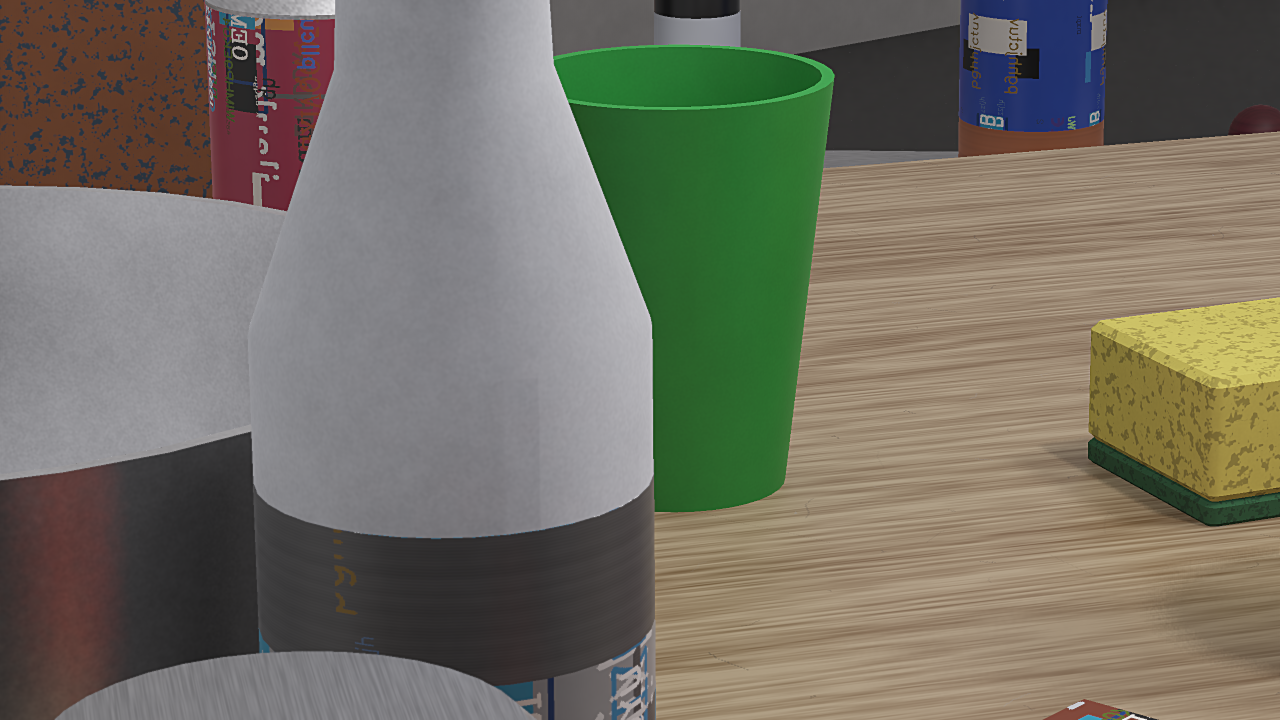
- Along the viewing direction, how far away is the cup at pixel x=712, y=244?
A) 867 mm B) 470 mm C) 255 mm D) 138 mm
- A
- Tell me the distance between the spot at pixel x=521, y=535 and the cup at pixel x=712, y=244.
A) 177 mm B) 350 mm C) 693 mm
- B
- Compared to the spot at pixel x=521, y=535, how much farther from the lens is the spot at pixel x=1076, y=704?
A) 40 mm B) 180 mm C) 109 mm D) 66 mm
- B
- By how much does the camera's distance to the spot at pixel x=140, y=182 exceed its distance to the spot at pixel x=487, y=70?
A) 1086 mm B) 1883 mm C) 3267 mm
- C
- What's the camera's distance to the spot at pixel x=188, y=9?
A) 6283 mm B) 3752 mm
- B
